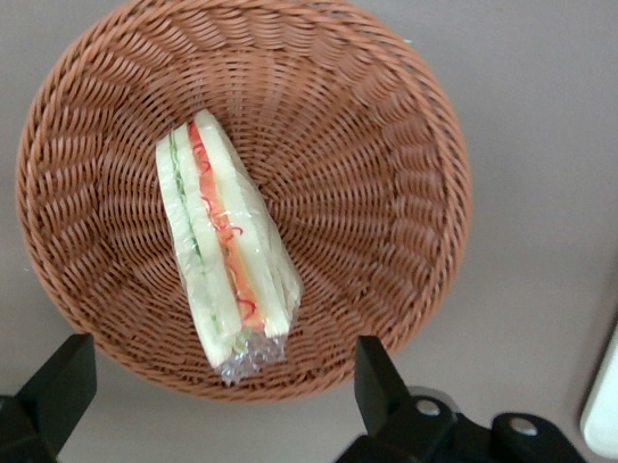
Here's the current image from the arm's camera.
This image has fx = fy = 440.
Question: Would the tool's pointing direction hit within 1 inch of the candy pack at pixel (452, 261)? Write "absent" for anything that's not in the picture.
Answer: absent

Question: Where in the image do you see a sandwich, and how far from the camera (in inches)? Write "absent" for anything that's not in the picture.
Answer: (222, 251), 9.6 inches

